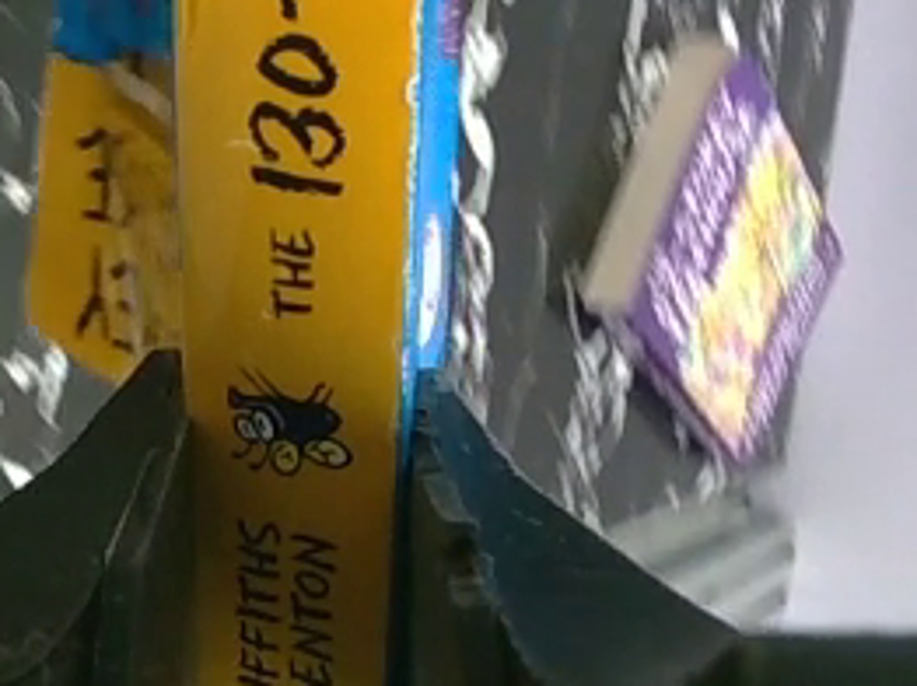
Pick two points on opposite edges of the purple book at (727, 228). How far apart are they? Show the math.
Actual size ≈ 14.0 cm
Edges: (662, 393), (776, 107)
Size in pixels = √((776 - 662)² + (393 - 107)²) = 308 px
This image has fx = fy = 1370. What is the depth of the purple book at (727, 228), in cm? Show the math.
Distance from the camera = focal length × actual size / size in pixels = 1370 × 14.0 / 308 = 62.3 cm
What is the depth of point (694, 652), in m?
0.074
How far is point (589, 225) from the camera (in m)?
0.553
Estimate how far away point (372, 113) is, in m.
0.105
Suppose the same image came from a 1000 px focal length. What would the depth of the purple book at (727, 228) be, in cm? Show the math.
Distance from the camera = focal length × actual size / size in pixels = 1000 × 14.0 / 308 = 45.5 cm
